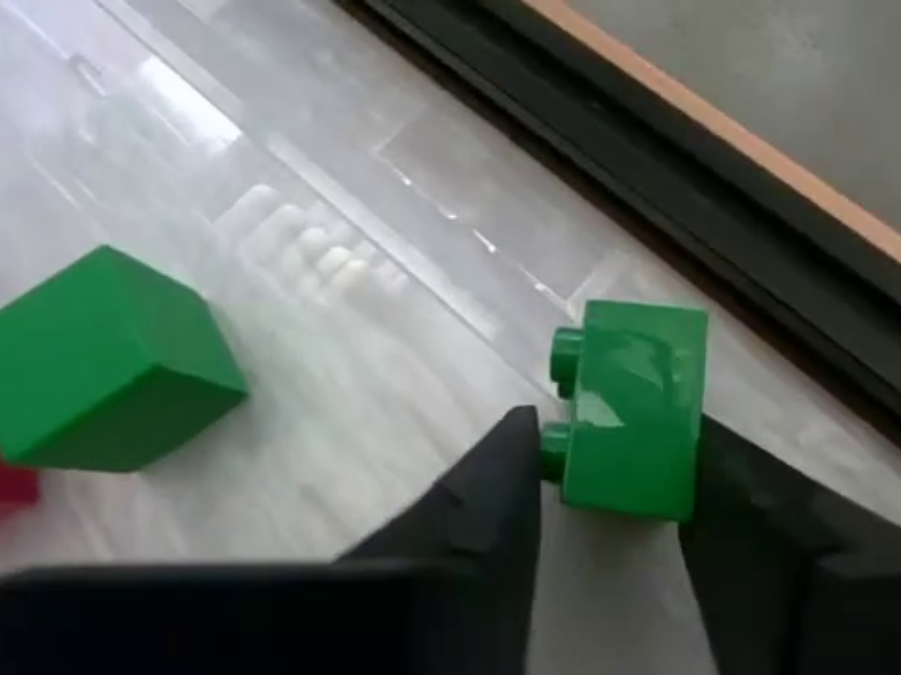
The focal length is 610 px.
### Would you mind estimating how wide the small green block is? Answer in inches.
0.8

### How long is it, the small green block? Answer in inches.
1.3

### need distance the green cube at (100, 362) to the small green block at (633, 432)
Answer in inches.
3.9

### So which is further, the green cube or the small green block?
green cube

